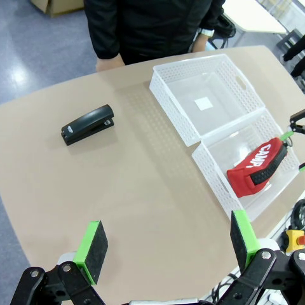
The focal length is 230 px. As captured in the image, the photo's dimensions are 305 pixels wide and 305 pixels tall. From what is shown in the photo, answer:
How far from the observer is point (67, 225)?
0.41 m

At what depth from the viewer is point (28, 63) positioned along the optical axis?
155.2cm

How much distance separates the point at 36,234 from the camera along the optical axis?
383 mm

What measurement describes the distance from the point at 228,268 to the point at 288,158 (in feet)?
1.21

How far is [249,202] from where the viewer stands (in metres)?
0.56

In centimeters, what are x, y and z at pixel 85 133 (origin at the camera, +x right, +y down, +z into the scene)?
(-14.1, -4.0, 47.7)

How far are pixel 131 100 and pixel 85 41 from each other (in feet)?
5.24

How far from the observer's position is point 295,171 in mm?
576

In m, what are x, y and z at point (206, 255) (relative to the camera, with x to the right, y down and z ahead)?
(0.123, 0.230, 0.472)

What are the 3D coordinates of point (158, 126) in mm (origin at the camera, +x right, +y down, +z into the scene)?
(13, -63, 564)

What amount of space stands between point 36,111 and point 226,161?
19.31 inches

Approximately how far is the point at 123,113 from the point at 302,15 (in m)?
3.87

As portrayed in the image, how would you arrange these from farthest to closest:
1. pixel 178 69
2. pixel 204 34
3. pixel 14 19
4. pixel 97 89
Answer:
pixel 14 19, pixel 204 34, pixel 178 69, pixel 97 89

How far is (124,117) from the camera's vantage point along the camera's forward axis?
0.55 meters

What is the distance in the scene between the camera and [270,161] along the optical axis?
0.50m

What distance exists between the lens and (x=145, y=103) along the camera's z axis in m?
0.58

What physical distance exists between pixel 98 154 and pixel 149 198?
0.474 feet

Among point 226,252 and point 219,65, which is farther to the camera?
point 219,65

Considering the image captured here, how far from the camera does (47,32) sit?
68.43 inches

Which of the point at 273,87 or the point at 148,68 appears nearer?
the point at 148,68

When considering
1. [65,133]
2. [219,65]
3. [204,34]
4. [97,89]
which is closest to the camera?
[65,133]

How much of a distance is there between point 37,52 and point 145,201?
174.8cm

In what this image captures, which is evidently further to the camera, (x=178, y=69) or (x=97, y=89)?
(x=178, y=69)
